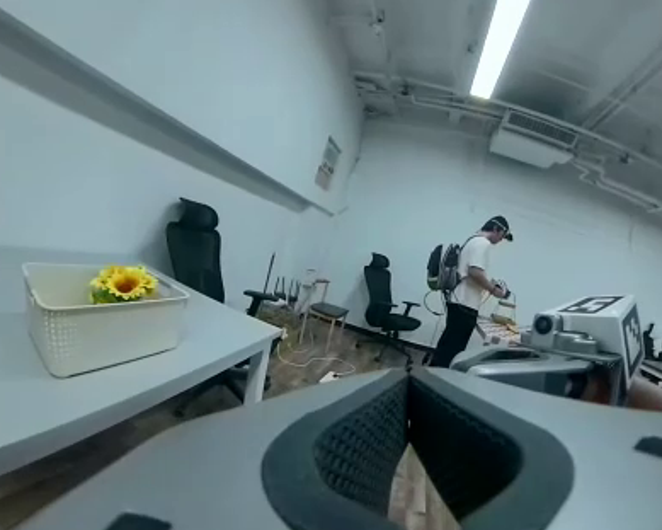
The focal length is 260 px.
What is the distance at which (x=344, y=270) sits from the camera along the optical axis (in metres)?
3.232

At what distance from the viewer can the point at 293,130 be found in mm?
1943

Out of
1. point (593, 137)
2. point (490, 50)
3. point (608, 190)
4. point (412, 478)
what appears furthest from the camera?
point (608, 190)

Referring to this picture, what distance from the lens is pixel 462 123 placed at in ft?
8.872

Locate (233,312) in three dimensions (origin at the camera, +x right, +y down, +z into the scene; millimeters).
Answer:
(-369, 178, 995)

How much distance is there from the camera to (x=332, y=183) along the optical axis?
2.921 m

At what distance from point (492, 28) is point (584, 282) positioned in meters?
3.121

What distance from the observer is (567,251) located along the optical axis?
2.312 meters

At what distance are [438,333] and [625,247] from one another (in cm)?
293.6

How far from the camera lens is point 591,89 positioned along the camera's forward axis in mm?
1274

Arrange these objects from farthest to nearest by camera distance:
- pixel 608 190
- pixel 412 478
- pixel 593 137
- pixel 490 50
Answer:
1. pixel 608 190
2. pixel 593 137
3. pixel 490 50
4. pixel 412 478

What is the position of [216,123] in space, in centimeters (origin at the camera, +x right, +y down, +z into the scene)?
(-65.9, -74.7, 131.9)

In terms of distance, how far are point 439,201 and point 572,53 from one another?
2114 millimetres

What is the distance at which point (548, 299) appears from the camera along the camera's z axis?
7.903ft

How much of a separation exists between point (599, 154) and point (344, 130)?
3100mm

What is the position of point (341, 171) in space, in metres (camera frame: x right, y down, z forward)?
(0.090, -1.118, 3.003)

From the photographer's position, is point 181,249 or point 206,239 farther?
point 206,239

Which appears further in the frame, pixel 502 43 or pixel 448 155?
pixel 448 155

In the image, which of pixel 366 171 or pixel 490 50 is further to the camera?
pixel 366 171

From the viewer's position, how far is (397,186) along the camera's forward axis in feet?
9.931

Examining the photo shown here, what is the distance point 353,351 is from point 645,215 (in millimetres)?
4463

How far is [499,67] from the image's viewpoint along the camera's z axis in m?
1.302

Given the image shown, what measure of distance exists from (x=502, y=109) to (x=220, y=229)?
9.718 feet
